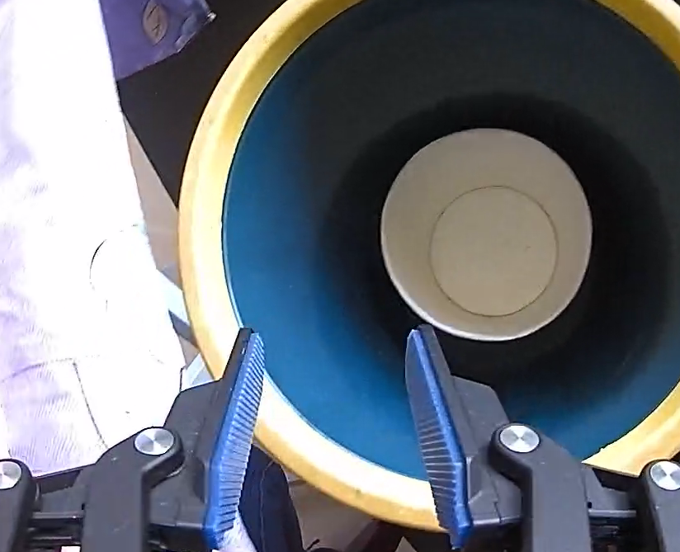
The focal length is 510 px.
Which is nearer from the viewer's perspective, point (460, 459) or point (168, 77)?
point (460, 459)

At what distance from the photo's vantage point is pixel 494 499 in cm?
7.0

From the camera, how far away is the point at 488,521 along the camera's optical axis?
67 millimetres

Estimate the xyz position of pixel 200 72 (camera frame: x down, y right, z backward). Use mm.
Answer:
(-447, -309, -1035)

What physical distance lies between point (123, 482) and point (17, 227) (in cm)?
19.4

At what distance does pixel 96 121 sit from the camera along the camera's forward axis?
223 mm

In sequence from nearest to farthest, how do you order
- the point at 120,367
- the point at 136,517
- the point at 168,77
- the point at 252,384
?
1. the point at 136,517
2. the point at 252,384
3. the point at 120,367
4. the point at 168,77

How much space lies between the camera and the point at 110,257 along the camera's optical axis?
0.211 metres

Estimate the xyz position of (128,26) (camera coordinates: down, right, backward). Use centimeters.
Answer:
(-25.9, -22.4, -45.7)

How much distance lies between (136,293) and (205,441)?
0.146m

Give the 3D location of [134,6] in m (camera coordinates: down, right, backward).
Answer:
(-0.272, -0.211, -0.437)

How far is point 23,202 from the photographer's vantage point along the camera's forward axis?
0.210m

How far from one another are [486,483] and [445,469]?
0.010m

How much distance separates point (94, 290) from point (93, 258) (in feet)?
0.048

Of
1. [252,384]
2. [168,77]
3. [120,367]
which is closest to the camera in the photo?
[252,384]

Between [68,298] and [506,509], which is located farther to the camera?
[68,298]

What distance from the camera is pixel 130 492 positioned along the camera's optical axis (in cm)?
6.7

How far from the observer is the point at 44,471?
19.1 cm

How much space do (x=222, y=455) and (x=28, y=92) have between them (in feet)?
0.768

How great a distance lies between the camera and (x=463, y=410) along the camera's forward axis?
90mm

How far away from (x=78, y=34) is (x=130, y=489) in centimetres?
25.7

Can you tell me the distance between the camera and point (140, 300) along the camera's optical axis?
21.3 centimetres

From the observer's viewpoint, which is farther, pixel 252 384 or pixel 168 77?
pixel 168 77
